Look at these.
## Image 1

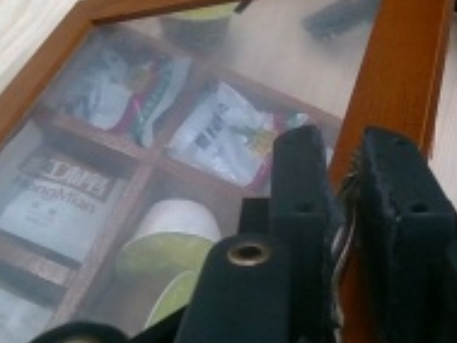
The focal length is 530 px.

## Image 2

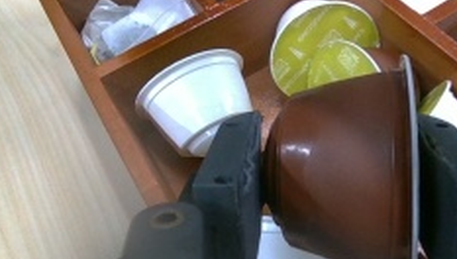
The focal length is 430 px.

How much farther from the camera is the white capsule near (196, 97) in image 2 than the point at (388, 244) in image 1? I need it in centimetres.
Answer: 9.9 centimetres.
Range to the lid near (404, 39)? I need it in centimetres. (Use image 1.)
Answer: About 17.3 centimetres.
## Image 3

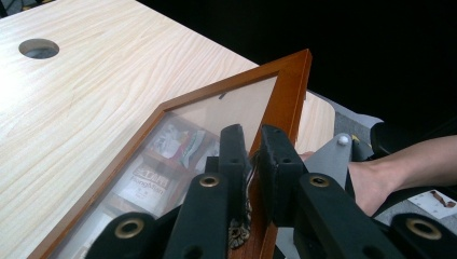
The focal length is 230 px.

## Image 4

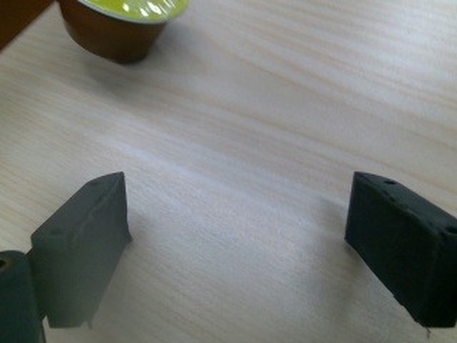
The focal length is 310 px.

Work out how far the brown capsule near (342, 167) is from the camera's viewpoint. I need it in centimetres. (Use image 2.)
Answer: About 8.0 centimetres.
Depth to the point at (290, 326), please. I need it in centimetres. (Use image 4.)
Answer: About 9.6 centimetres.
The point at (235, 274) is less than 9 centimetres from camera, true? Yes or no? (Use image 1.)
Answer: Yes.
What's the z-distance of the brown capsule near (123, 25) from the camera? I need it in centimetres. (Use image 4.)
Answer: About 11.1 centimetres.
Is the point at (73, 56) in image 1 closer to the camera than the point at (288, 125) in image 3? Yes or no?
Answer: No.
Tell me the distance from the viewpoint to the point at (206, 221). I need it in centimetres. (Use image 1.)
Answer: About 18.4 centimetres.
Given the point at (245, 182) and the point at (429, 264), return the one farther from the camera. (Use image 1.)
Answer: The point at (245, 182).
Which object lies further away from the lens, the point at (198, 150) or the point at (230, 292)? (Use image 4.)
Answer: The point at (198, 150).
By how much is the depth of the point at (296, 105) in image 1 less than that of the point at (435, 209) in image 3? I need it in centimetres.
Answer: 124.2 centimetres.
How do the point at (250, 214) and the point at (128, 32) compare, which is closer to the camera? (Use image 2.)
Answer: The point at (250, 214).
